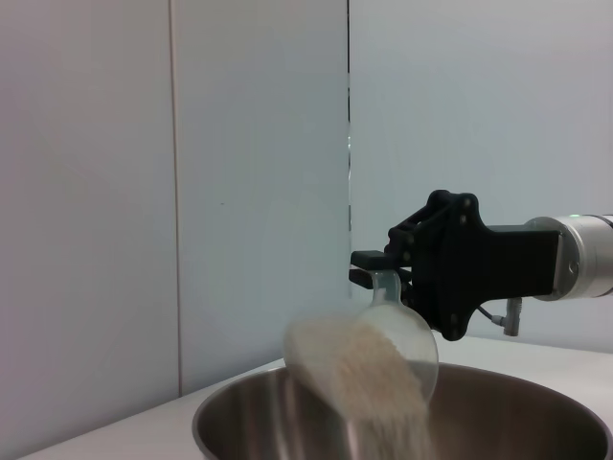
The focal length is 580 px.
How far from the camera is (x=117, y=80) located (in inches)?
22.12

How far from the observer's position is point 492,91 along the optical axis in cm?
82.5

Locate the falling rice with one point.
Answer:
(369, 382)

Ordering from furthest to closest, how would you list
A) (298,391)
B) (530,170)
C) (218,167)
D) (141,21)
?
(530,170) → (218,167) → (141,21) → (298,391)

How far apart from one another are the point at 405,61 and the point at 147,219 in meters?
0.496

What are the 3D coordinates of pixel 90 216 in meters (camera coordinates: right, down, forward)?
(-0.193, -0.015, 0.541)

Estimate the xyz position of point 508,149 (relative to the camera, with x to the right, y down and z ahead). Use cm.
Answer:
(29.0, -11.7, 81.9)

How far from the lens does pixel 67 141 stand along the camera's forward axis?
52.0 centimetres

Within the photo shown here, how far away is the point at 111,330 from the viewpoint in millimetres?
564

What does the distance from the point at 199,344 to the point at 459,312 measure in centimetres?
38.0

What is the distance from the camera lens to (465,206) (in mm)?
346

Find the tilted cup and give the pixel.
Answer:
(397, 331)

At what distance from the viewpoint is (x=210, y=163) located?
672mm

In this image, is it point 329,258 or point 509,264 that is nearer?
point 509,264

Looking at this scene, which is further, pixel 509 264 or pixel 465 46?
pixel 465 46

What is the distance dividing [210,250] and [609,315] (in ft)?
1.713

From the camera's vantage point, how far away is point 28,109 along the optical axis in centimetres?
48.9

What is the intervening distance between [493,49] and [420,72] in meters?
0.107

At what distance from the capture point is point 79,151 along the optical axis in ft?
1.741
